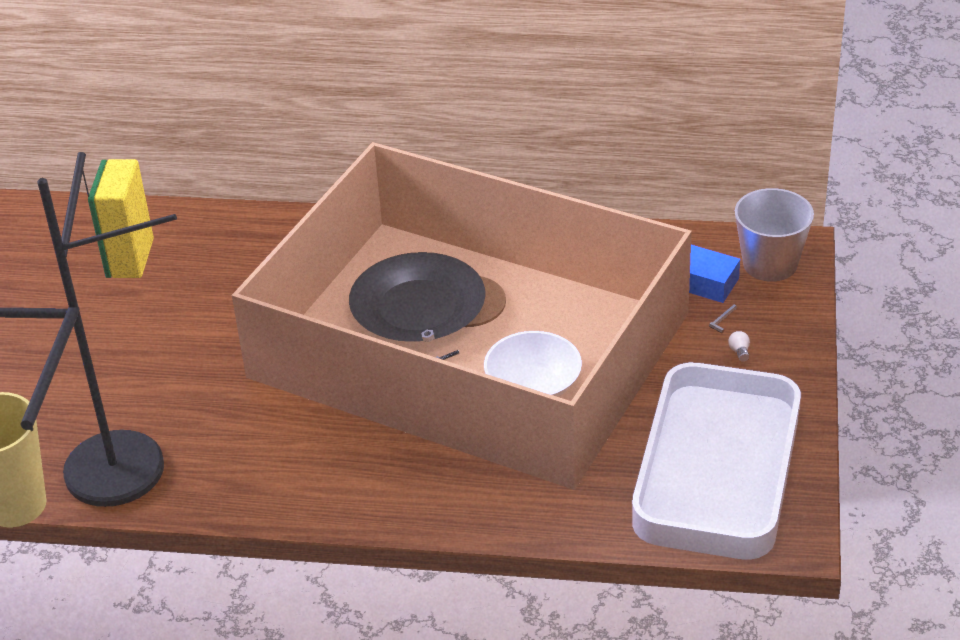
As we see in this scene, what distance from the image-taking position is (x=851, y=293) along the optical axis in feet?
11.17

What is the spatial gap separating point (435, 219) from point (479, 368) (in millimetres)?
233

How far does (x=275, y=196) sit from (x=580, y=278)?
732 millimetres

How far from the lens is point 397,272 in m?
2.15

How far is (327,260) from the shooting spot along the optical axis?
2137mm

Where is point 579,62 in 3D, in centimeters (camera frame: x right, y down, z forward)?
(13.4, -34.6, 250.2)

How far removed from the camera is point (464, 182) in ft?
6.99

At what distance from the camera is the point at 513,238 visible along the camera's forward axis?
2.15m

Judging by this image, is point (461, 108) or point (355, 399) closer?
point (355, 399)

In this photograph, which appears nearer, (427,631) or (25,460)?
(25,460)

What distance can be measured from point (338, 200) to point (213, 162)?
627mm

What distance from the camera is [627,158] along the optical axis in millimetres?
2598

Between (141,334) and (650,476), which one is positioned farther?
(141,334)

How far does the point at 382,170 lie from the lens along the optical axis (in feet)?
7.16

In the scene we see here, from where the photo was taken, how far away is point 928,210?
3.58 meters

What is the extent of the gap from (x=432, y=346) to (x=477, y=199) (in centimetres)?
18.7

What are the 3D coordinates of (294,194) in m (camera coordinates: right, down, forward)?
(-0.271, -0.183, 2.719)
